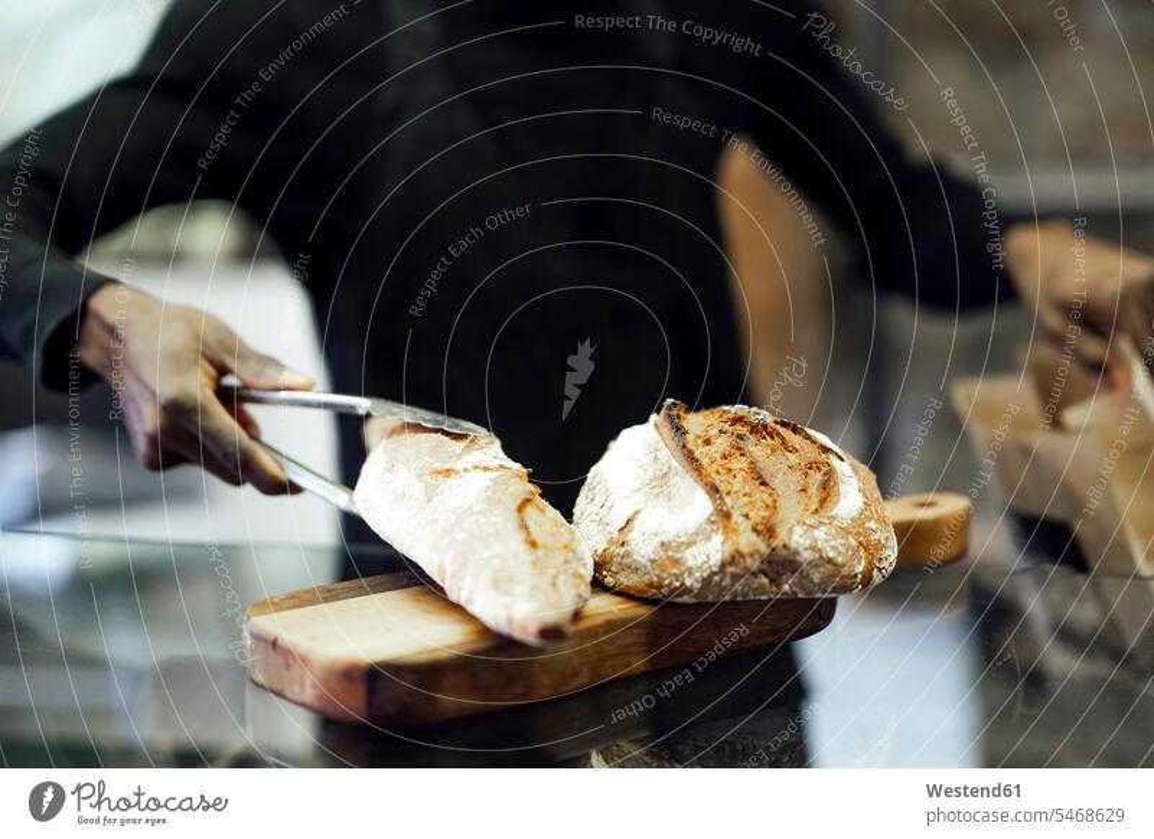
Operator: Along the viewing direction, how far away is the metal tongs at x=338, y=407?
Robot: Its depth is about 1012 mm.
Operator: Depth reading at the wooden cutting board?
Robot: The camera is 871 mm from the wooden cutting board.
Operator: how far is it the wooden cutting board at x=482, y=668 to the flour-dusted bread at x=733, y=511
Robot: Close to 178 mm.
